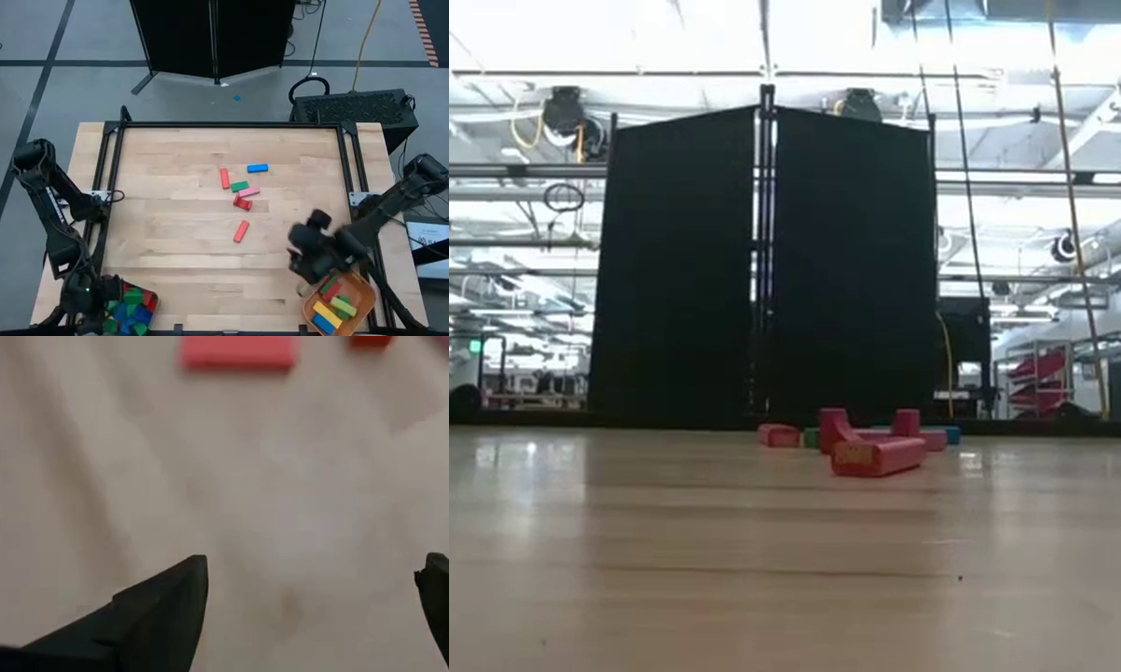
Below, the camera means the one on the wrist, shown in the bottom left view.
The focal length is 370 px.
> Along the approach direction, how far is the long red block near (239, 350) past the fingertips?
17.0 cm
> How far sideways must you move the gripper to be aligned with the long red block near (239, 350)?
3.9 cm to the left
